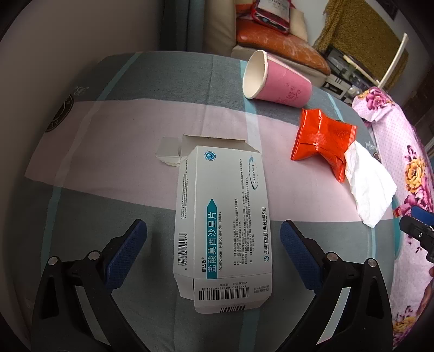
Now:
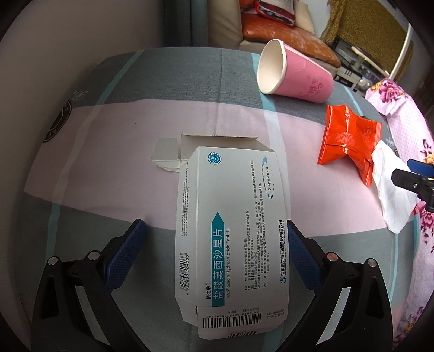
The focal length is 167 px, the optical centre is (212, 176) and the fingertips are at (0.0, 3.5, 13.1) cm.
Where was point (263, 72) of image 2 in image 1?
[248, 79]
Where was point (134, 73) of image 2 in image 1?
[133, 74]
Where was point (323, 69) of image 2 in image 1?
[303, 77]
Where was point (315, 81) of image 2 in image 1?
[293, 88]
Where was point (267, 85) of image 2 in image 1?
[250, 91]
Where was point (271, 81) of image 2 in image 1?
[254, 87]
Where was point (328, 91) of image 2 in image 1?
[307, 96]
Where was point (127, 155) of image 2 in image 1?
[126, 146]
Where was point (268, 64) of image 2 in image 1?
[252, 71]
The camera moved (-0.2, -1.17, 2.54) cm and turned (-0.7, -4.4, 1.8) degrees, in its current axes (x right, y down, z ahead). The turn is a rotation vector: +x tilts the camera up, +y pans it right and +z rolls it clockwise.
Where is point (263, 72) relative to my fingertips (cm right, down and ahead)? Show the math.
Same point in image 1: (248, 79)
Lens distortion: too large to triangulate
Estimated depth ≈ 18.3 cm
Right of the camera ≈ 6.9 cm
Down from the camera ≈ -13.8 cm
Offset = (right, down, depth) - fingertips = (6.9, -13.8, 18.3) - (0.0, 3.5, 13.1) = (6.9, -17.3, 5.2) cm
Between the fingers? no
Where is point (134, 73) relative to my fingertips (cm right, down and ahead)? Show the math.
Same point in image 1: (133, 74)
Lens distortion: too large to triangulate
Estimated depth ≈ 19.2 cm
Right of the camera ≈ -11.5 cm
Down from the camera ≈ -15.1 cm
Offset = (right, down, depth) - fingertips = (-11.5, -15.1, 19.2) - (0.0, 3.5, 13.1) = (-11.5, -18.6, 6.1) cm
Between the fingers? no
